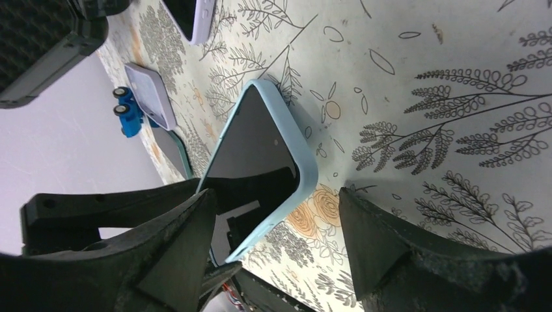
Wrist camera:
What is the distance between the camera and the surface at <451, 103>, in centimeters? 8.9 cm.
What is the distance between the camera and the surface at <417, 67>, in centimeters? 9.3 cm.
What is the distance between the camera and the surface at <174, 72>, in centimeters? 28.8 cm.
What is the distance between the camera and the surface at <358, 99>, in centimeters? 11.8 cm.
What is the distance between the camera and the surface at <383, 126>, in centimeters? 11.4 cm.
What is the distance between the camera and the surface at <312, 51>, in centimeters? 12.7 cm.
